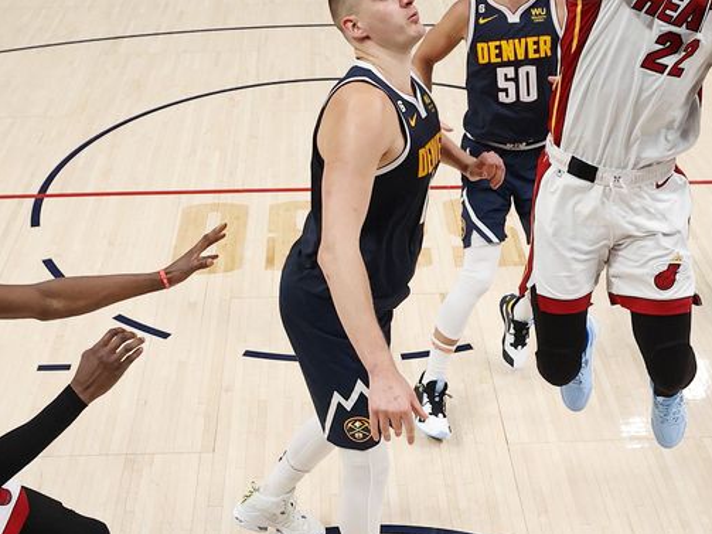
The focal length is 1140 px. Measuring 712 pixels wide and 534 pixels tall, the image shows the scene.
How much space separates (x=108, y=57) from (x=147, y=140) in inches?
59.5

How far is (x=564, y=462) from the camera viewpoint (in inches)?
168

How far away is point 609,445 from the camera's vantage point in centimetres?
432

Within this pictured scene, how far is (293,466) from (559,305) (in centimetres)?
98

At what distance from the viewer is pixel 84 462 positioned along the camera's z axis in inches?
174

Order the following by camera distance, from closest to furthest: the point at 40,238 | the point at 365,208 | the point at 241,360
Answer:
the point at 365,208, the point at 241,360, the point at 40,238

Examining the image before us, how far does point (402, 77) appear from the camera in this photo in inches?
120

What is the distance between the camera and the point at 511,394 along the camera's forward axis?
4.68 m

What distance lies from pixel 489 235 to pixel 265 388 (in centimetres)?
113

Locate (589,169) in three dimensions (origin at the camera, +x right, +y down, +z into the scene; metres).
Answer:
(0.70, -0.29, 3.37)

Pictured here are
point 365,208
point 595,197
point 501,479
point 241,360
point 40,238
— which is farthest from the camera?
point 40,238

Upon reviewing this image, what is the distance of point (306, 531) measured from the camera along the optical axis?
3.95 metres

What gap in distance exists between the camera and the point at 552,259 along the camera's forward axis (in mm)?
3491

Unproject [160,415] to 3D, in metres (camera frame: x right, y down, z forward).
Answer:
(-0.75, 0.58, 4.66)

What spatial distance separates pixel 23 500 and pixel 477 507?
1589 mm

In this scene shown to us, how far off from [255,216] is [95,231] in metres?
0.78

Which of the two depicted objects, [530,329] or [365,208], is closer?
[365,208]

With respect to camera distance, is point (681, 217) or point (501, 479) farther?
point (501, 479)

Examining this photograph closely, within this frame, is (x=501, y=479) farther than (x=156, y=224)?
No

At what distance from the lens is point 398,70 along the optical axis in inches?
120

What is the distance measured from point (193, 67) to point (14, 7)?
207 centimetres

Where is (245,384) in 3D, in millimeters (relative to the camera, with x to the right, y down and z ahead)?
(-437, 476, 4805)

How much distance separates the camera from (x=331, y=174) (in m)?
2.85
